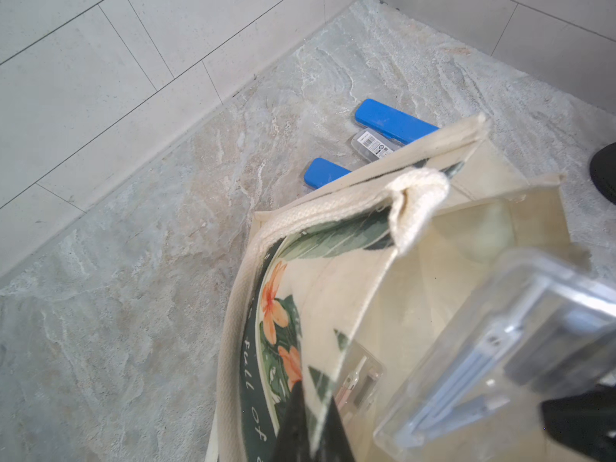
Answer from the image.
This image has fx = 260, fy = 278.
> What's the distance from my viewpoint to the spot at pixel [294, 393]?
8.2cm.
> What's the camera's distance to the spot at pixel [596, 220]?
36.1cm.
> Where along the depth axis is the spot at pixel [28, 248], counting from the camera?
44.6cm.
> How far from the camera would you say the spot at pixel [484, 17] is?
53.1cm.
